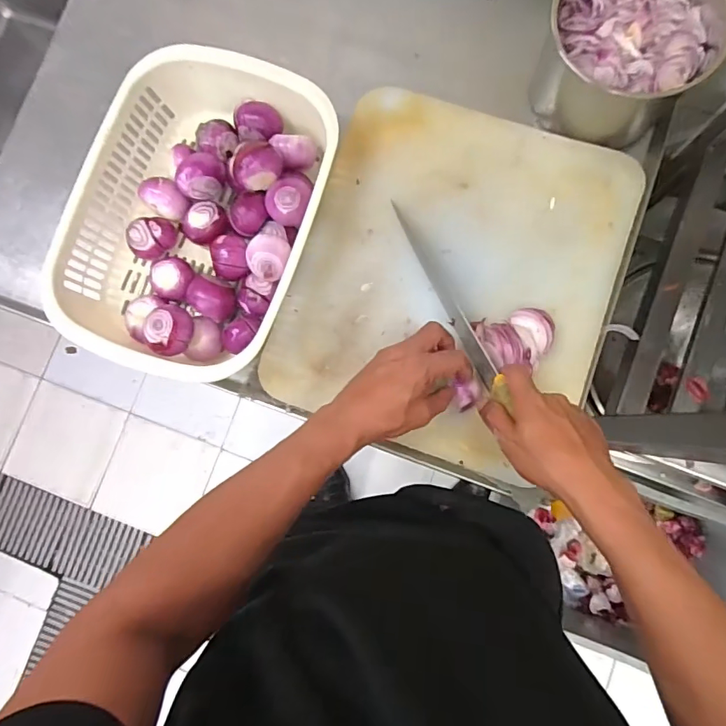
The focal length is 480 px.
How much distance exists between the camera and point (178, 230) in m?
0.574

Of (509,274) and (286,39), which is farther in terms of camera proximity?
(286,39)

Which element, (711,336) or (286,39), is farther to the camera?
(711,336)

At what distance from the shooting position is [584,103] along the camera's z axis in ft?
1.770

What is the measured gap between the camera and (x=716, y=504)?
96.6 centimetres

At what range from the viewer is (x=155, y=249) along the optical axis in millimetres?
555

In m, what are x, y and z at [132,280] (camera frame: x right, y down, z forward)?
(-0.276, -0.099, 0.576)

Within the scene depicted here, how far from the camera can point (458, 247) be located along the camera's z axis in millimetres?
554

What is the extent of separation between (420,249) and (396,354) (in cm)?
16.3

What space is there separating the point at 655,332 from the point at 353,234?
1.481 ft

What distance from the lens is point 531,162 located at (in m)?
0.552

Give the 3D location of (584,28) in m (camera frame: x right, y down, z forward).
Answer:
(0.234, -0.353, 0.507)

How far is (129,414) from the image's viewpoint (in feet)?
4.650

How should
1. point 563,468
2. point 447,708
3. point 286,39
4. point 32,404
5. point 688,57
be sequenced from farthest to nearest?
point 32,404
point 286,39
point 688,57
point 563,468
point 447,708

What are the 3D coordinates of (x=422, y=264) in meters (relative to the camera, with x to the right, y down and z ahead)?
(0.068, -0.113, 0.551)

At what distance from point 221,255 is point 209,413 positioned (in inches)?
36.33

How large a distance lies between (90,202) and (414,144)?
14.52 inches

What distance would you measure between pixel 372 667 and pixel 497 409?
0.846 ft

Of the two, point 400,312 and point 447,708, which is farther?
point 400,312

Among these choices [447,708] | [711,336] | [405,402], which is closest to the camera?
[447,708]

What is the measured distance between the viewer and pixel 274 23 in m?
0.627

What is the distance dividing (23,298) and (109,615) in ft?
1.570

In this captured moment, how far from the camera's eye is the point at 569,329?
529mm
